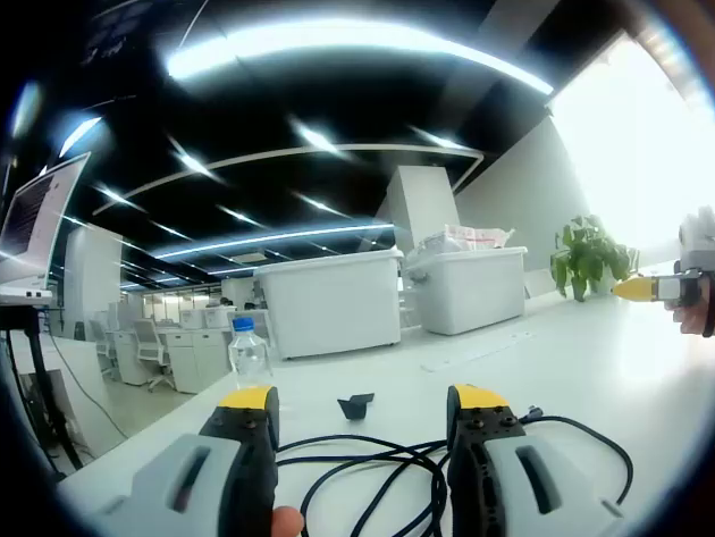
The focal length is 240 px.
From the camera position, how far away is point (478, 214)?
3.450 metres

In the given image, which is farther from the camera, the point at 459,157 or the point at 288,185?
the point at 288,185

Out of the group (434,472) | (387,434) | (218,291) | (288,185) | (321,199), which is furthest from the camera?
(218,291)

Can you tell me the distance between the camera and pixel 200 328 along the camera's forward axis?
91.67 inches

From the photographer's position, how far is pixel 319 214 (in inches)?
179.22

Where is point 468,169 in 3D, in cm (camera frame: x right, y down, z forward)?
(174.7, -158.0, 329.1)

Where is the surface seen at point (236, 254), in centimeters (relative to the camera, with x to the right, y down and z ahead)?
(-280.2, -32.3, 505.5)

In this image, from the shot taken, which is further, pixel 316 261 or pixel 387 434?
pixel 316 261

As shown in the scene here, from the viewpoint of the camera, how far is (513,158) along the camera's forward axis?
2.456 m

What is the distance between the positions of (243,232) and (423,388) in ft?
16.590

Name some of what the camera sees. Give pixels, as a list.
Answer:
- white desktop (583, 370)

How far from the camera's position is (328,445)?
197 millimetres

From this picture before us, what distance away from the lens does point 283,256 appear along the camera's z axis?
17.641 ft

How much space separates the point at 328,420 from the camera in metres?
0.258

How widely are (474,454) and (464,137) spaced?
3.405 metres

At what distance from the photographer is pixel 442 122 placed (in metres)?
2.395

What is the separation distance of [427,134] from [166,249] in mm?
5595

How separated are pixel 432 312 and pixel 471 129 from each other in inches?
112.02
